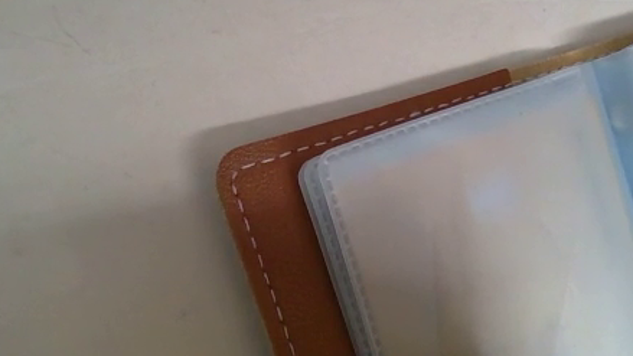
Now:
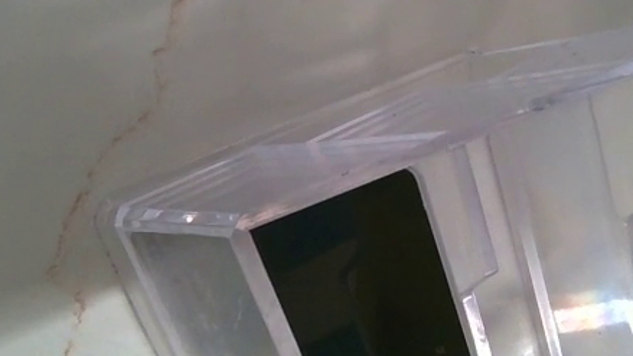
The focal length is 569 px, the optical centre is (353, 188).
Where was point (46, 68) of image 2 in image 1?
out of view
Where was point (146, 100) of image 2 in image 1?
out of view
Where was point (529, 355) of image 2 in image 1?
out of view
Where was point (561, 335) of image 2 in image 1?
out of view
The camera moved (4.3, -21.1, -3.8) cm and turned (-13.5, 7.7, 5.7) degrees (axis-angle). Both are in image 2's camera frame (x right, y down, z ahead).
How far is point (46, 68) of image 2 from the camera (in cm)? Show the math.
Match in image 1: out of view, so can't triangulate
Depth ~ 10.2 cm
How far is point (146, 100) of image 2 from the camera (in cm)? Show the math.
Match in image 1: out of view, so can't triangulate
Depth ~ 11.0 cm
